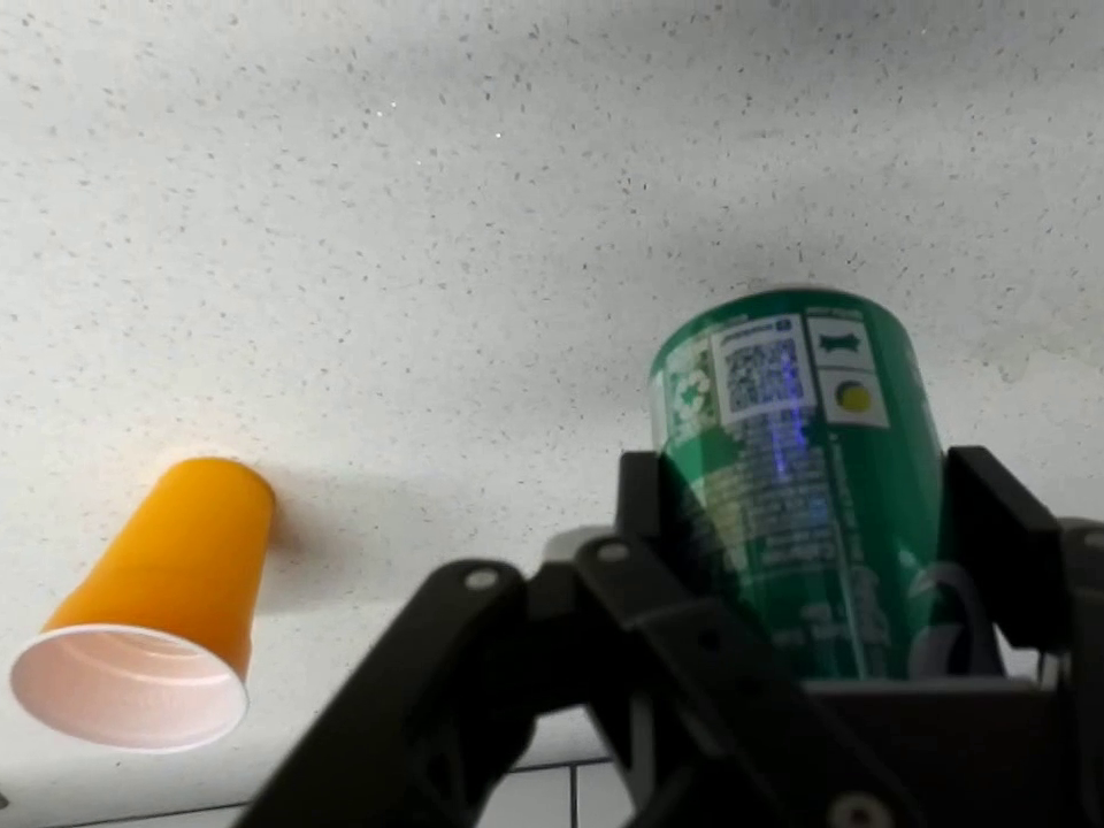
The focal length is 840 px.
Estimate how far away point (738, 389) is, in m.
0.15
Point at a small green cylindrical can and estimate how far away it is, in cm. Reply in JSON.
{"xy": [792, 378], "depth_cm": 15.1}
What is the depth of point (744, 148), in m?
0.35
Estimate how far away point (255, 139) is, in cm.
33.4
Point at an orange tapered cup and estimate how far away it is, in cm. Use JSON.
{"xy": [176, 552], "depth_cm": 37.0}
